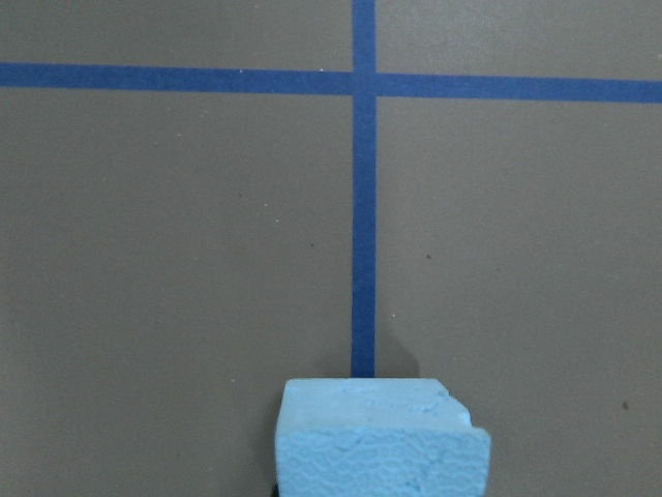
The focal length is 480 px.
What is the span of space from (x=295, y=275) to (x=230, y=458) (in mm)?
78

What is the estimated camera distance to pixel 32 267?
19.1 centimetres

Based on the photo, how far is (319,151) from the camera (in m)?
0.199

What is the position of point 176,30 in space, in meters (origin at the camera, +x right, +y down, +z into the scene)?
(-0.063, -0.089, 0.197)

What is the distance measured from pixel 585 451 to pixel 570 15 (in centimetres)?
18.7

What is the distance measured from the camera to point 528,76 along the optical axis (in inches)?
8.06

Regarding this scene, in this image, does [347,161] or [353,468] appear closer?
[353,468]

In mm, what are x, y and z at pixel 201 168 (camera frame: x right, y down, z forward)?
(-53, -33, 196)

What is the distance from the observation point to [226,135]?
0.197m

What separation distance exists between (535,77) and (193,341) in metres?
0.181

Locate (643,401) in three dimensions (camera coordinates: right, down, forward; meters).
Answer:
(0.134, 0.065, 0.203)

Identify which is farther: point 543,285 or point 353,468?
point 543,285

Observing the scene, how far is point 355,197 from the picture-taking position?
0.654ft

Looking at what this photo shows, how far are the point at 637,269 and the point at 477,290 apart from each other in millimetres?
71

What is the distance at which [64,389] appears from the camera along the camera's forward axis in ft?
0.625

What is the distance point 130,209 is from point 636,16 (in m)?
0.232

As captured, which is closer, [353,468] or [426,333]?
[353,468]

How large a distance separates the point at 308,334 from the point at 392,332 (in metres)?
0.035

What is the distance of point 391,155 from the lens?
0.201 meters

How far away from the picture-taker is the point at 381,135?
201 mm

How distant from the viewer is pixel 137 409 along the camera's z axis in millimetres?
192
